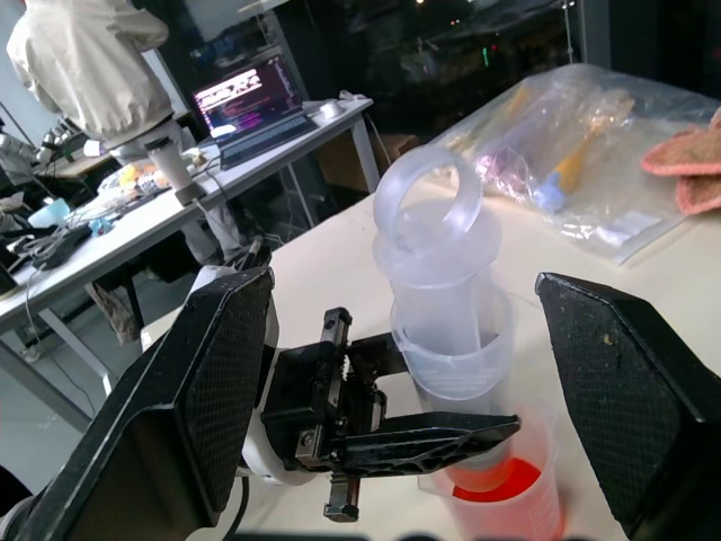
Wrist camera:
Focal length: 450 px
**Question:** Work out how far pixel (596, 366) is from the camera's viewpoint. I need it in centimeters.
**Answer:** ~7.8 cm

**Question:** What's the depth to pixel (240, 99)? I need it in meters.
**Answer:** ~1.614 m

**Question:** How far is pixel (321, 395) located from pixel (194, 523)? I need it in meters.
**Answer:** ~0.107 m

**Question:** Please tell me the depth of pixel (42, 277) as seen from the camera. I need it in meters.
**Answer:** ~1.247 m

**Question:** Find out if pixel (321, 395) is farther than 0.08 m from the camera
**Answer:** yes

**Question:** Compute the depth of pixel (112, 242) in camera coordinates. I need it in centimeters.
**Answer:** ~127.7 cm

